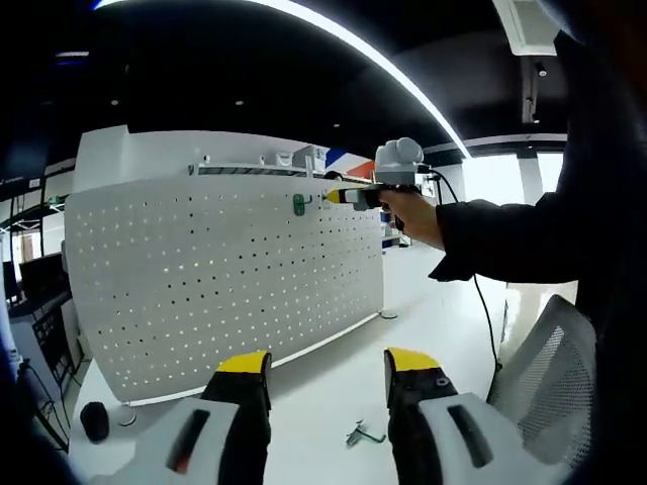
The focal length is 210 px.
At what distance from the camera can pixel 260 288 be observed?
0.362 metres

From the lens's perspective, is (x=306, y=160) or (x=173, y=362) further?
(x=306, y=160)

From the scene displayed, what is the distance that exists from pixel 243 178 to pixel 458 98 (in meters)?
3.737

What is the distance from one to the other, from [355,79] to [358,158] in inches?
99.36

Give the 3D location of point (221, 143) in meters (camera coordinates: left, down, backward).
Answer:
(1.453, -1.498, -2.463)

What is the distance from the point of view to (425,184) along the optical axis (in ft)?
6.394

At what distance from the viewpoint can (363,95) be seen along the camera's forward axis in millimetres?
2429

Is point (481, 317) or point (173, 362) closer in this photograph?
point (173, 362)

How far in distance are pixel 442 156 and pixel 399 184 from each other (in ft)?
18.679

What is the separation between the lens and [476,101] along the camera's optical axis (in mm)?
2183

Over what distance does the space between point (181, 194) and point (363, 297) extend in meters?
0.477

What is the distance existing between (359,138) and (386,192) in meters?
4.059

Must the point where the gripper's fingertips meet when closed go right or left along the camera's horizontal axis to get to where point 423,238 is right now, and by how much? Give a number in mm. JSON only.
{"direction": "right", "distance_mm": 150}

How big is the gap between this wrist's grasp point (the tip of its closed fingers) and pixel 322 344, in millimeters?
378

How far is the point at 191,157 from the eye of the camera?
2193 millimetres

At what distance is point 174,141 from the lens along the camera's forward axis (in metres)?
2.002

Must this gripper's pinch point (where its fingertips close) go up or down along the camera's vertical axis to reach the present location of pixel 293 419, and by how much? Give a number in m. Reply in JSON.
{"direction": "down", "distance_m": 0.196}

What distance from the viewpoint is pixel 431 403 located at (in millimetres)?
54

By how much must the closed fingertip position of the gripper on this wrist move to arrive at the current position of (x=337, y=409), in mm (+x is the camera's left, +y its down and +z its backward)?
(-19, 188, -134)

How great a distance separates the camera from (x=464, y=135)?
11.347ft

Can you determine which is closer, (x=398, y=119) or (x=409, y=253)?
(x=409, y=253)

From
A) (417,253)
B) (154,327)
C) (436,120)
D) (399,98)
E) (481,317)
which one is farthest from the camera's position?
(436,120)

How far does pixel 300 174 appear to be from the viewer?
284.9 cm

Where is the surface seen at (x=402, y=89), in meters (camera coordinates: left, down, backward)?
(-1.093, -2.304, -2.255)

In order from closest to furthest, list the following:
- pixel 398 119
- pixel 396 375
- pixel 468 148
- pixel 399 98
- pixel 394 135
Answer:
pixel 396 375
pixel 399 98
pixel 398 119
pixel 394 135
pixel 468 148

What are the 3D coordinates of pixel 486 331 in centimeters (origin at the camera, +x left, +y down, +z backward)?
(-38.6, 19.4, -38.0)

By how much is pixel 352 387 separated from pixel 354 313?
0.237 metres
